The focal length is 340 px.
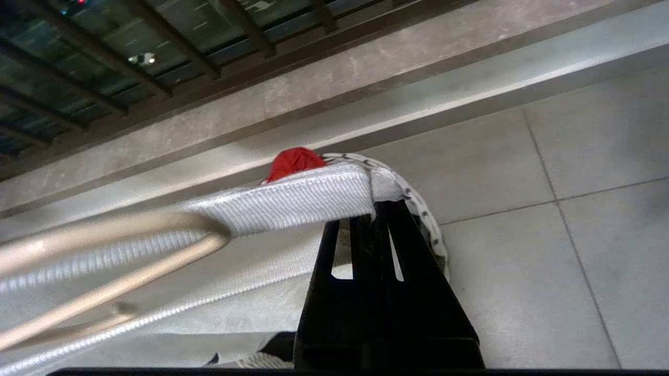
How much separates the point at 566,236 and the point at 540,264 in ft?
0.25

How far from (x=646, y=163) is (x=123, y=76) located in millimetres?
1062

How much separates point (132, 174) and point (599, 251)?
1040 mm

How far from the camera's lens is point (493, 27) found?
1.825 feet

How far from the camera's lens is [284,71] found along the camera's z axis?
0.69m

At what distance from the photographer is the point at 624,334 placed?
0.60 metres

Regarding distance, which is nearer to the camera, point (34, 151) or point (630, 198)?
point (630, 198)

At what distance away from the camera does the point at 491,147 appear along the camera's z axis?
77.2 centimetres

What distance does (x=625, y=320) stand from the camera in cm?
60.5

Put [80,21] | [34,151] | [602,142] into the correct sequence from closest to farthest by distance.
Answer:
[80,21] → [602,142] → [34,151]

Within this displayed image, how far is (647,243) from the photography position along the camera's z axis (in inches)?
24.53

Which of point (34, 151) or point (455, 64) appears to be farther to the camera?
point (34, 151)

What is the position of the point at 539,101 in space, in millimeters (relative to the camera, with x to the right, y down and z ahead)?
(463, -197, 759)

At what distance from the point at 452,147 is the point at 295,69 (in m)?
0.41

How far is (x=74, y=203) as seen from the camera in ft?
3.39

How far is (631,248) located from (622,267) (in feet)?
0.13

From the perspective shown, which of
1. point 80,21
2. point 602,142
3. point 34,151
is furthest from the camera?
point 34,151

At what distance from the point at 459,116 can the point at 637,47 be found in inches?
13.47

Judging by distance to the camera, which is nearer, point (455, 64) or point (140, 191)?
point (455, 64)

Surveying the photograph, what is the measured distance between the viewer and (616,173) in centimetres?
67.0

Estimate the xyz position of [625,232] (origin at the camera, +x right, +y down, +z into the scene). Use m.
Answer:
(0.557, 0.086, 0.639)

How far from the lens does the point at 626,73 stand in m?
0.70

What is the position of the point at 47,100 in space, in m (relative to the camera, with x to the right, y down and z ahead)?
(-0.612, -0.187, 0.714)
